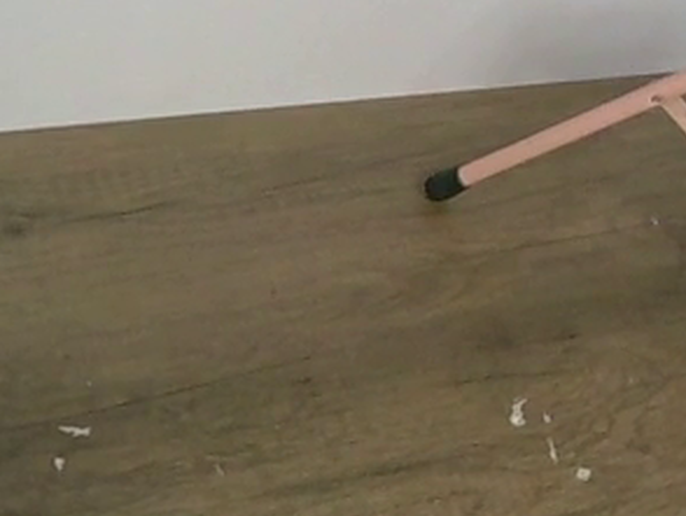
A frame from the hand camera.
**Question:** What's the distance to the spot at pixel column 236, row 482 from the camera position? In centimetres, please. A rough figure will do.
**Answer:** 44 centimetres

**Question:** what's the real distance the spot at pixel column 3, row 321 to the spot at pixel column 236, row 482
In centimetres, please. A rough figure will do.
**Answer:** 15 centimetres

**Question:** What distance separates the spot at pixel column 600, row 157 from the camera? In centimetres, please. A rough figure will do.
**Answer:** 70 centimetres

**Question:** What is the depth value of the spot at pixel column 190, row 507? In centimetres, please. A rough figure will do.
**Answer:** 42 centimetres

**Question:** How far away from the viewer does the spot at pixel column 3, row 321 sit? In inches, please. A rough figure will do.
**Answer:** 19 inches

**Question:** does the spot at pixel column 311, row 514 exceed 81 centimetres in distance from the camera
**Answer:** no

